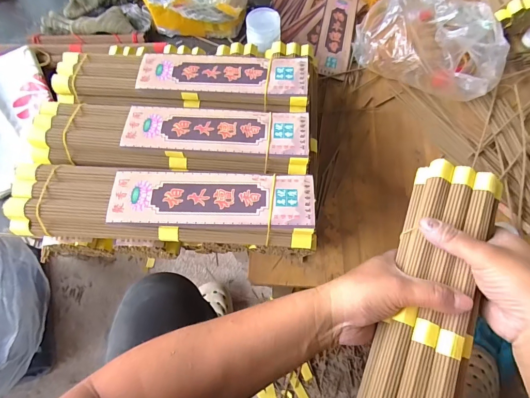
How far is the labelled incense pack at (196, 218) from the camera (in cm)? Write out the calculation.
Edges: (7, 200), (315, 212)
Real size ~ 34.1 cm
Size in the image = sqrt((315 - 7)**2 + (212 - 200)**2) = 308 px
Focal length ~ 320 px
Distance = focal length * real size / size in the image = 320 * 34.1 / 308 = 35.4 cm
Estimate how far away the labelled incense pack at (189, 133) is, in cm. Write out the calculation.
Edges: (28, 133), (309, 144)
Real size ~ 33.3 cm
Size in the image = sqrt((309 - 28)**2 + (144 - 133)**2) = 281 px
Distance = focal length * real size / size in the image = 320 * 33.3 / 281 = 37.9 cm
